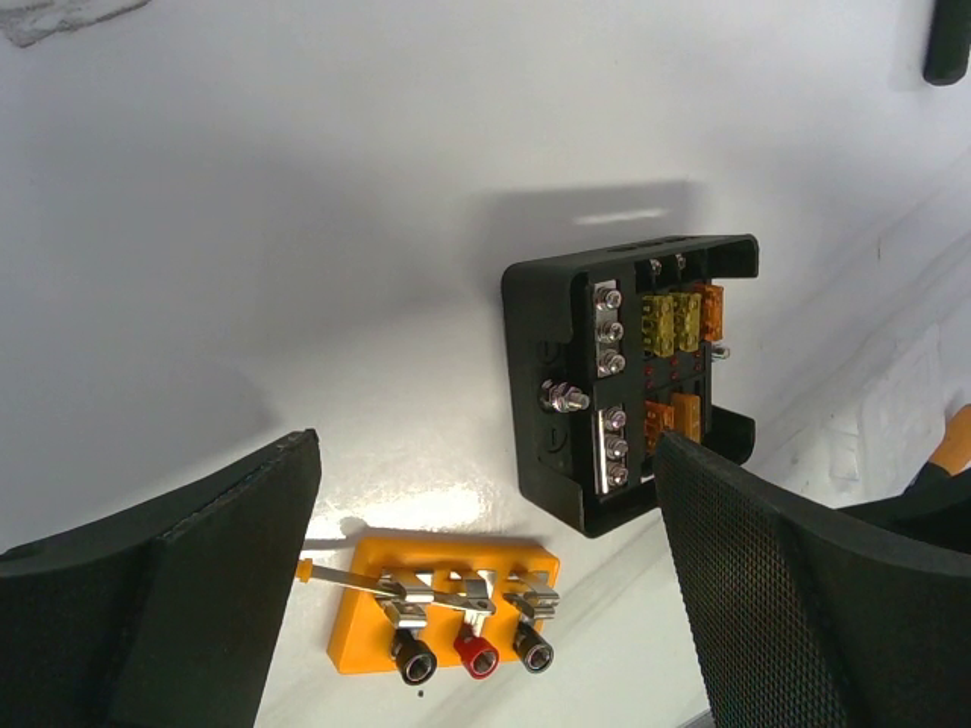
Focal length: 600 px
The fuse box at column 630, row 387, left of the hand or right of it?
right
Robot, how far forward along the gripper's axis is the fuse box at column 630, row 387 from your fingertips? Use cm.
3.5 centimetres
